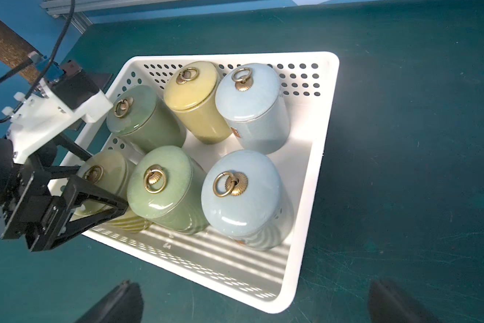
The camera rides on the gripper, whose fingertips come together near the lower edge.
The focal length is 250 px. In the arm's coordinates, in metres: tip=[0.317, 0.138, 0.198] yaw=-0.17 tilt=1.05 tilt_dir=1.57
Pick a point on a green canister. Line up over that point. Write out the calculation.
Green canister: at (160, 195)
Where the gripper would land: (304, 318)
Error right in the image ≈ -0.129 m
Error up in the image ≈ 0.102 m
Image right, in the arm's axes = (cos(yaw), sin(yaw)) = (cos(-0.17), sin(-0.17)) = (0.986, -0.169)
Image up, in the arm's axes = (-sin(yaw), cos(yaw)) = (0.169, 0.986)
Move = error right × image right + error up × image up = -0.129 × (0.986, -0.169) + 0.102 × (0.169, 0.986) = (-0.110, 0.122) m
Target = tip + move = (0.317, 0.138) + (-0.110, 0.122) = (0.207, 0.260) m
Length of the move = √((-0.110)² + 0.122²) = 0.164 m
Lined up to begin with (within 0.02 m)? 0.164 ≥ 0.02, so no
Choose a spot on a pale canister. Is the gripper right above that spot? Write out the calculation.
Pale canister: at (111, 170)
Where the gripper would land: (304, 318)
Error right in the image ≈ -0.205 m
Error up in the image ≈ 0.141 m
Image right, in the arm's axes = (cos(yaw), sin(yaw)) = (cos(-0.17), sin(-0.17)) = (0.986, -0.169)
Image up, in the arm's axes = (-sin(yaw), cos(yaw)) = (0.169, 0.986)
Move = error right × image right + error up × image up = -0.205 × (0.986, -0.169) + 0.141 × (0.169, 0.986) = (-0.178, 0.174) m
Target = tip + move = (0.317, 0.138) + (-0.178, 0.174) = (0.139, 0.312) m
Length of the move = √((-0.178)² + 0.174²) = 0.249 m
Lined up (within 0.02 m)? 0.249 ≥ 0.02, so no
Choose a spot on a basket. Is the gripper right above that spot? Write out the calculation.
Basket: at (316, 141)
Where the gripper would land: (304, 318)
Error right in the image ≈ 0.036 m
Error up in the image ≈ 0.140 m
Image right, in the arm's axes = (cos(yaw), sin(yaw)) = (cos(-0.17), sin(-0.17)) = (0.986, -0.169)
Image up, in the arm's axes = (-sin(yaw), cos(yaw)) = (0.169, 0.986)
Move = error right × image right + error up × image up = 0.036 × (0.986, -0.169) + 0.140 × (0.169, 0.986) = (0.059, 0.132) m
Target = tip + move = (0.317, 0.138) + (0.059, 0.132) = (0.376, 0.270) m
Length of the move = √(0.059² + 0.132²) = 0.145 m
Lined up (within 0.02 m)? 0.145 ≥ 0.02, so no
